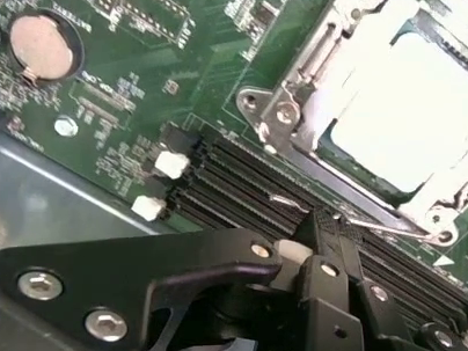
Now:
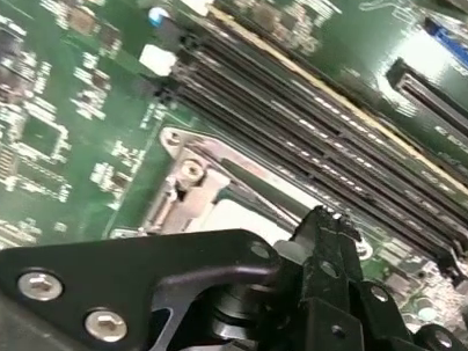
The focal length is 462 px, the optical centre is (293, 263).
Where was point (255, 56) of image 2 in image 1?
out of view
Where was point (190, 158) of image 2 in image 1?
out of view
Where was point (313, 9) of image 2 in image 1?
out of view
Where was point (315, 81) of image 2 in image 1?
out of view
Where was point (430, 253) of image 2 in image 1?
out of view
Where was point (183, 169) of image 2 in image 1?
out of view
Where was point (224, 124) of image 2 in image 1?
out of view
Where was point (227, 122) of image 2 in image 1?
out of view
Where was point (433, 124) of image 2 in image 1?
out of view
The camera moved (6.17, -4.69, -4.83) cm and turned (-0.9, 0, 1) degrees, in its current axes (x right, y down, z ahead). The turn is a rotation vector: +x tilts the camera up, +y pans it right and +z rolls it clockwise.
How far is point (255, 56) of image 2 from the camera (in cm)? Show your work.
In image 1: out of view, so can't triangulate
Depth by eye ≈ 16.0 cm
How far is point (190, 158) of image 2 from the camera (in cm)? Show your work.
In image 1: out of view, so can't triangulate
Depth by eye ≈ 18.1 cm
